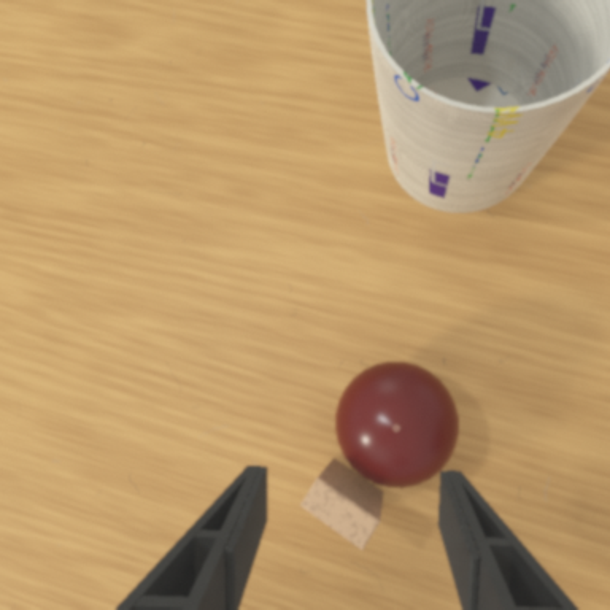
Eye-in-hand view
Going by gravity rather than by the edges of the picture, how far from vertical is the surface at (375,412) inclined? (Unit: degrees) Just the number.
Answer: 68
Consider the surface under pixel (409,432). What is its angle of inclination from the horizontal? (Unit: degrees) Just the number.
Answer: 11
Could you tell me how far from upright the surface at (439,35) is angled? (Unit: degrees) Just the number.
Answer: 3
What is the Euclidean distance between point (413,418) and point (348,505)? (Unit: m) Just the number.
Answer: 0.044
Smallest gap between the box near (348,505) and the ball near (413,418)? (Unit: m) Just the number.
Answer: 0.006
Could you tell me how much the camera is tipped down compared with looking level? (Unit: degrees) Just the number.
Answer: 76
